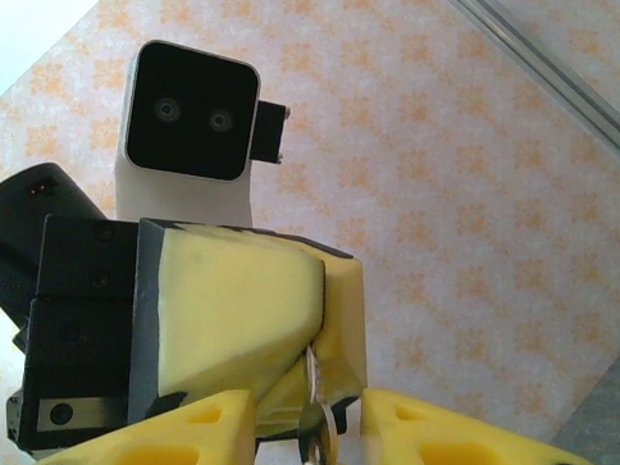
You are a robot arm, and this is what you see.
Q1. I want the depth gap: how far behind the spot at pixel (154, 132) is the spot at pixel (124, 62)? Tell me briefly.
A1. Around 579 millimetres, I think.

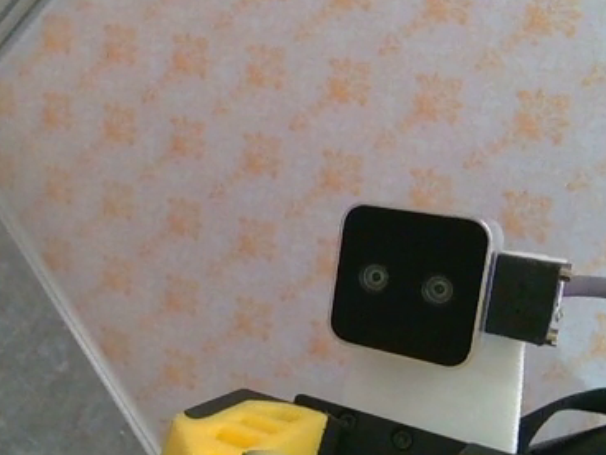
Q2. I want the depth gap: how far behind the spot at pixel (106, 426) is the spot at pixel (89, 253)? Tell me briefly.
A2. Around 130 millimetres, I think.

